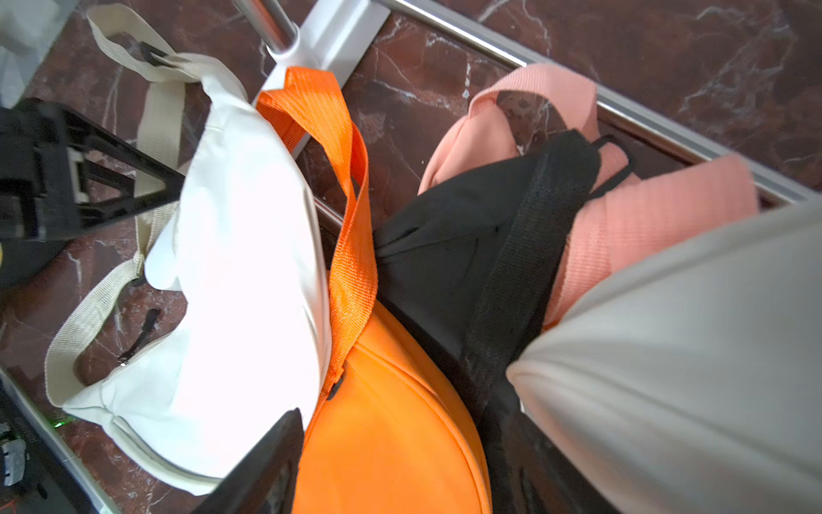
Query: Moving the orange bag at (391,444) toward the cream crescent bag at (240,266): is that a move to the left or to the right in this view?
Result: left
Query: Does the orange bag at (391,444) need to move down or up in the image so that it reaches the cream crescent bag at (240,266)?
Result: up
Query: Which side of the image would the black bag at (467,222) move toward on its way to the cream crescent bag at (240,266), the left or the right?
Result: left
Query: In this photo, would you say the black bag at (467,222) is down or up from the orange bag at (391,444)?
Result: up
